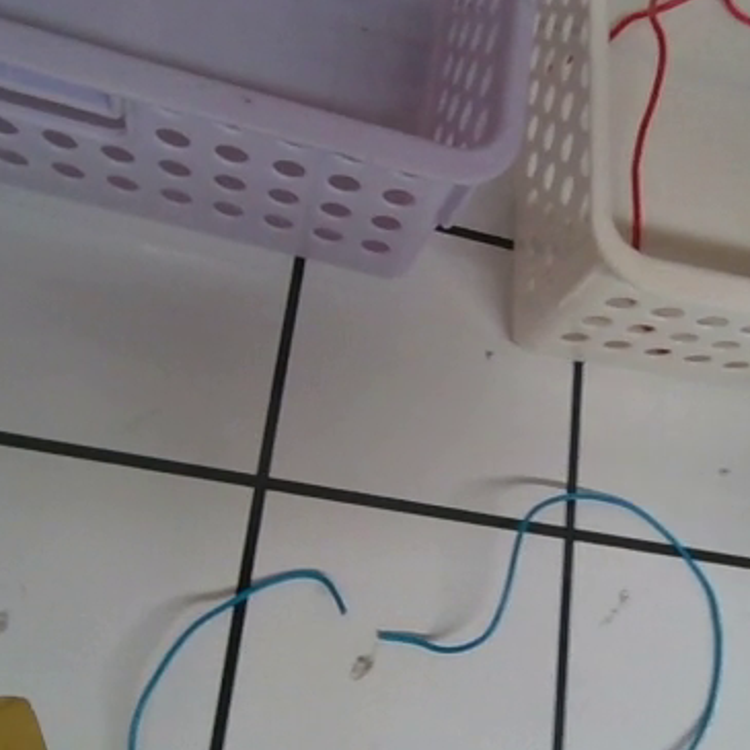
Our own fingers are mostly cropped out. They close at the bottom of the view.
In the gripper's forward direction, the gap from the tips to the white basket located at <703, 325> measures 16.1 centimetres.
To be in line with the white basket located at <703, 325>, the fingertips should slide 7.8 centimetres right.
